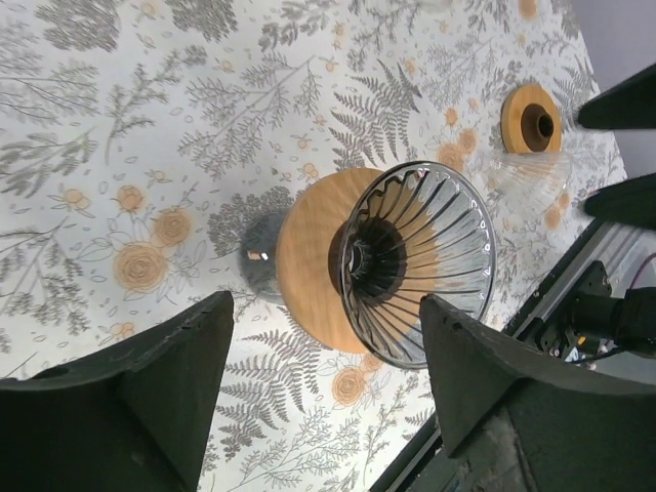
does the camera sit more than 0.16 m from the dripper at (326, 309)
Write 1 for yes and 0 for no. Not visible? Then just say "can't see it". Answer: 1
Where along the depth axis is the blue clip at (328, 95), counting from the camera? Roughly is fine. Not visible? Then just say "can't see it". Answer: can't see it
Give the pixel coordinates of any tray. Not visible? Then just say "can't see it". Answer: can't see it
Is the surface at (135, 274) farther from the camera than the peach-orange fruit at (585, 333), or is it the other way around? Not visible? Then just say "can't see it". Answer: can't see it
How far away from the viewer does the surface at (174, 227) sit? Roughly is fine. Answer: 0.33 m
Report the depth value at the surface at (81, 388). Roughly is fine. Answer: 0.06 m
